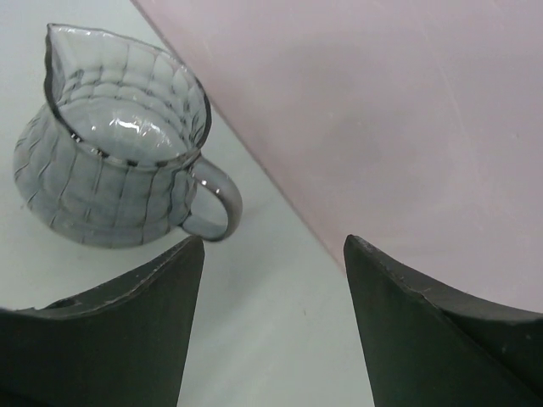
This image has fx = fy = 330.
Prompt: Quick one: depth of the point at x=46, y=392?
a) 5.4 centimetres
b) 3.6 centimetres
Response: a

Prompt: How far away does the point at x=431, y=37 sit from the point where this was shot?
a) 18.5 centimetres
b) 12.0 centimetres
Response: a

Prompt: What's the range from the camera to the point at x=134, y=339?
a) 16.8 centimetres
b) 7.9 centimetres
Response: b

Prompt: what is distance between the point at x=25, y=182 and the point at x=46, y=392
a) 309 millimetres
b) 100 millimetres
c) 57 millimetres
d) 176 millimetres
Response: d

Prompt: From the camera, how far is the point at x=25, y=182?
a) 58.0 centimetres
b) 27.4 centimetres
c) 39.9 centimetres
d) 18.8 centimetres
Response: d

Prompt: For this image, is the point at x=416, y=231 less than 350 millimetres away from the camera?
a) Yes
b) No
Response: a

